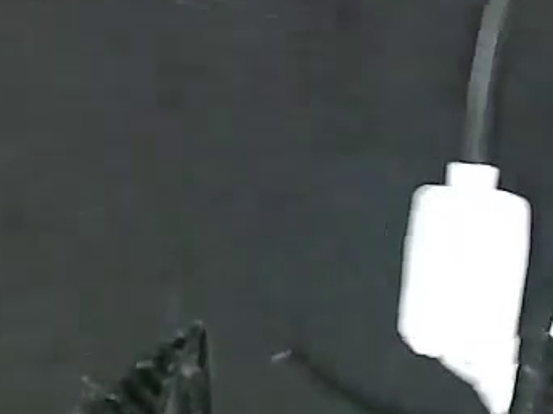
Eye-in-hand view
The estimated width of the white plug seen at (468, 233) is 35 millimeters.
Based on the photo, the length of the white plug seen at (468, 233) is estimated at 67 millimeters.
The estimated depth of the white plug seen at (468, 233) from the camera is 211 millimeters.
